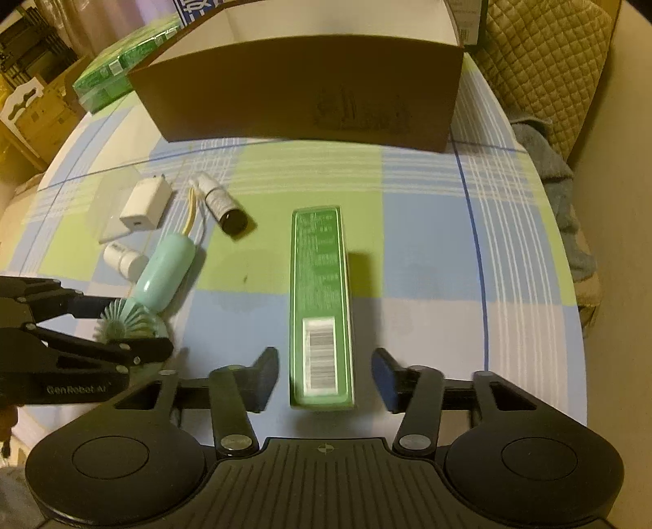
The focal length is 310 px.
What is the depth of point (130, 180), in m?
0.313
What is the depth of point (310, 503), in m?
0.041
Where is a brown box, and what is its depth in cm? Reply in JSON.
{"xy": [361, 70], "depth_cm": 20.1}
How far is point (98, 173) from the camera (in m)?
0.339
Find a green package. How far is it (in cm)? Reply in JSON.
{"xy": [320, 316], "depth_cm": 13.2}
